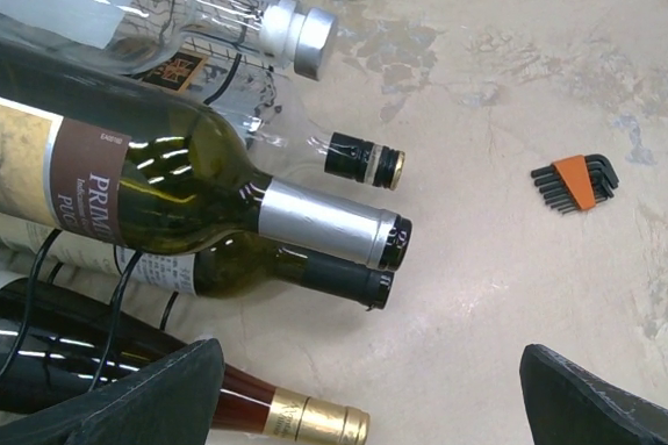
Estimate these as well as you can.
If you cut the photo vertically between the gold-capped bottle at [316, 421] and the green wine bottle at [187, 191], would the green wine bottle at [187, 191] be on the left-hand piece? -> Yes
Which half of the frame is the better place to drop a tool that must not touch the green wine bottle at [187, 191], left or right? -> Right
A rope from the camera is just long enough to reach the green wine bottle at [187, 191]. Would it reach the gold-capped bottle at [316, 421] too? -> No
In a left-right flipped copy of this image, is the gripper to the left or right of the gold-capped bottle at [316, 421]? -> Left
